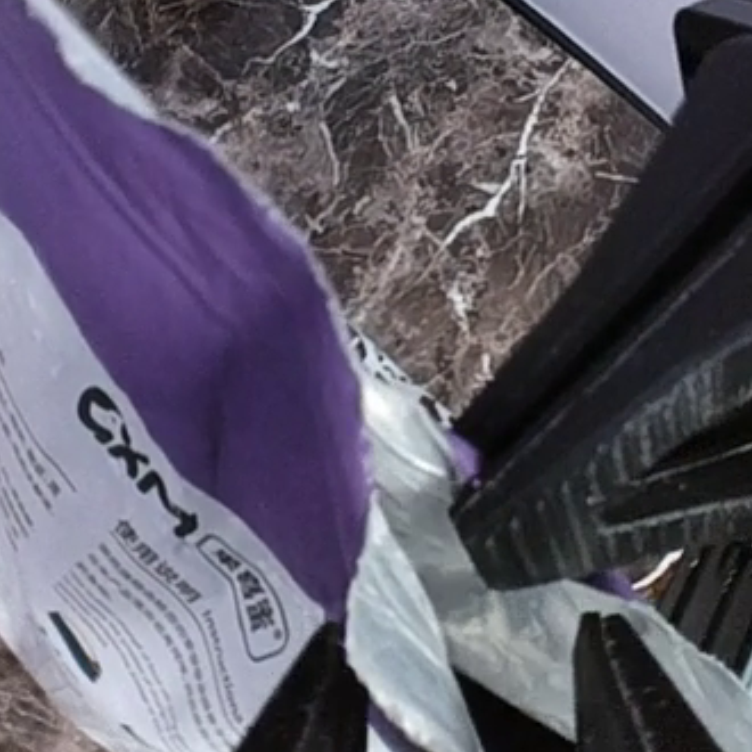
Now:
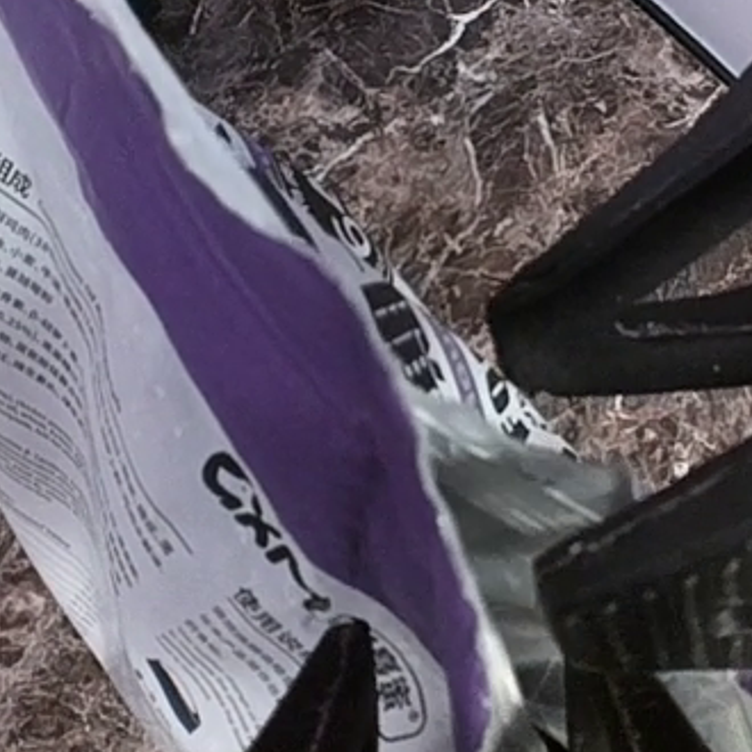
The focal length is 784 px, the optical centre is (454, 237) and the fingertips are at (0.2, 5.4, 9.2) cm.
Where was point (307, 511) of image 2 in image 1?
[177, 425]
